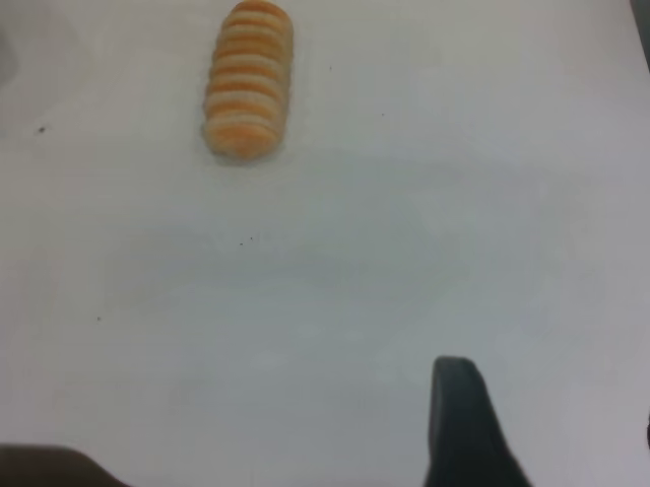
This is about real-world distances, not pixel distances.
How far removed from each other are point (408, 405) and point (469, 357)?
0.056 meters

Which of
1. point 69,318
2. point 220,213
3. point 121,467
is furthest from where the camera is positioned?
point 220,213

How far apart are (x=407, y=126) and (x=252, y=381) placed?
24.8 cm

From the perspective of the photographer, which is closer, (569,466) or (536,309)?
(569,466)

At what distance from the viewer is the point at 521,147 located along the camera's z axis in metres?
0.511

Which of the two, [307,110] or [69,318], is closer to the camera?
[69,318]

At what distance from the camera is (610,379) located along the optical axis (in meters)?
0.425

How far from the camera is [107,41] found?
1.787 feet

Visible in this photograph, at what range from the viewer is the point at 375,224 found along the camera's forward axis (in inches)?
18.66

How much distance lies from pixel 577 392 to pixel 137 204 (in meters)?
0.344

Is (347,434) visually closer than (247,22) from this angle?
Yes

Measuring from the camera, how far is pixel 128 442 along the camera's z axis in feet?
1.299

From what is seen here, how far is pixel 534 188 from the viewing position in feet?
1.619

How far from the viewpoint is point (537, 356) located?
0.431m

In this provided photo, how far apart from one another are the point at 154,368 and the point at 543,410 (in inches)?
10.29

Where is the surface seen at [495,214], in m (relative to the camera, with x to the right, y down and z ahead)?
(0.137, -0.027, 0.482)

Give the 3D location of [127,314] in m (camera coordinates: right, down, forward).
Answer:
(-0.135, 0.046, 0.435)

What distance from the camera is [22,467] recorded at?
387 millimetres

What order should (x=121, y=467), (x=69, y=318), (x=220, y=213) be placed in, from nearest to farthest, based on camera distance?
(x=121, y=467), (x=69, y=318), (x=220, y=213)

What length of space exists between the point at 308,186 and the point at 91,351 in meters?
0.199

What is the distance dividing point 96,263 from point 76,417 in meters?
0.110

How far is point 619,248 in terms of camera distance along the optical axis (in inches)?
18.58

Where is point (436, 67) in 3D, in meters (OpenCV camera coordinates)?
(0.103, -0.160, 0.546)
